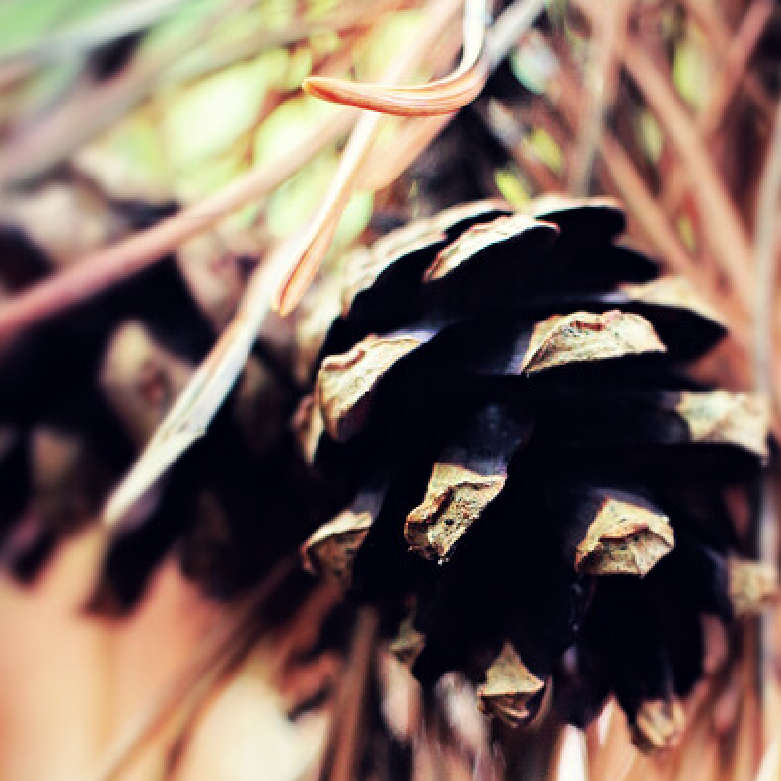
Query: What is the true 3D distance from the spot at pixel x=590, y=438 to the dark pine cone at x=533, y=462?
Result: Estimated: 0.5 cm.
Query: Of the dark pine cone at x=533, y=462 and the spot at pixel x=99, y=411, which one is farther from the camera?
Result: The spot at pixel x=99, y=411 is the farther one.
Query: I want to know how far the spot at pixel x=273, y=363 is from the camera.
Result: Approximately 10.8 cm.
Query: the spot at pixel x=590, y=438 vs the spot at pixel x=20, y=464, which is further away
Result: That would be the spot at pixel x=20, y=464.
